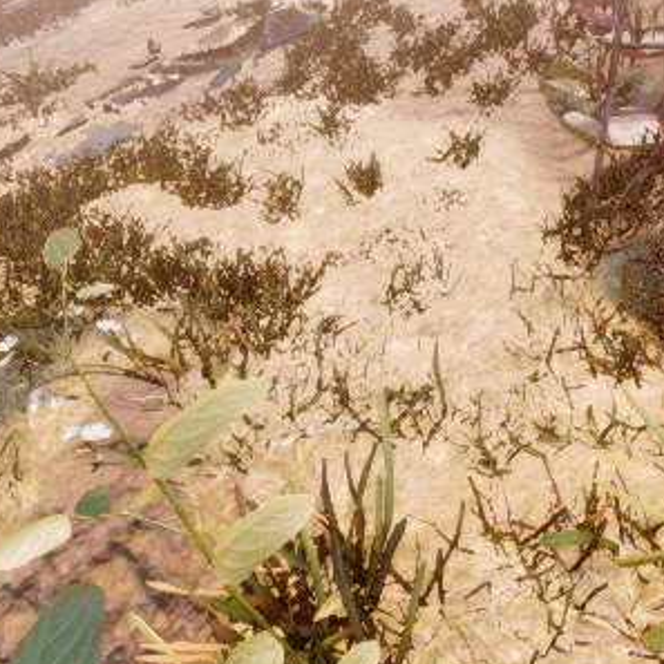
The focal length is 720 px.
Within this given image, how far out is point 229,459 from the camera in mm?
6409

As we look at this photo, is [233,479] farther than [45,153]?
No

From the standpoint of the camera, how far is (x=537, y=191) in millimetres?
8660

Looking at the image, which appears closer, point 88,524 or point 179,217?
point 88,524

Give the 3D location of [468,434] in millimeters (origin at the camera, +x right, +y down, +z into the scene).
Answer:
(1177, 822, 6273)

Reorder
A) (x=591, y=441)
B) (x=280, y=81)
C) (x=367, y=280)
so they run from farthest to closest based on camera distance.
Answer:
(x=280, y=81), (x=367, y=280), (x=591, y=441)

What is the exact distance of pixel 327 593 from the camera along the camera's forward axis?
15.3ft

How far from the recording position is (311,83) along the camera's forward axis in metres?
12.9

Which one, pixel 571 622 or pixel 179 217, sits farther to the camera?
pixel 179 217

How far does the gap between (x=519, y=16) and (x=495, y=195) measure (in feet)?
18.3

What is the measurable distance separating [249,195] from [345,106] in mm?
2593

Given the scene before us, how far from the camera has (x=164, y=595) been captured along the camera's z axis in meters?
5.92

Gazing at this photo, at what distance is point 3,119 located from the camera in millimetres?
16509

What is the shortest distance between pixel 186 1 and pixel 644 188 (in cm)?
1641

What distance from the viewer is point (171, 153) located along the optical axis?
41.0ft

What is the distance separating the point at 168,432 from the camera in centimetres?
303

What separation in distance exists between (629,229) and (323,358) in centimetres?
339

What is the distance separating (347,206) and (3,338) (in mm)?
4354

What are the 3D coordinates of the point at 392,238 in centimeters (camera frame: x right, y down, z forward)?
(74, -117, 859)

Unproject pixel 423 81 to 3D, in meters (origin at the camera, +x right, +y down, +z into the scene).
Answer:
(1.49, -4.09, 11.03)

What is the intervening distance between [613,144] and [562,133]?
1.08m

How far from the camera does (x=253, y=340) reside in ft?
24.1

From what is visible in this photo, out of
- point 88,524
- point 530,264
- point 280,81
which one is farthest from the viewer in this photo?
point 280,81
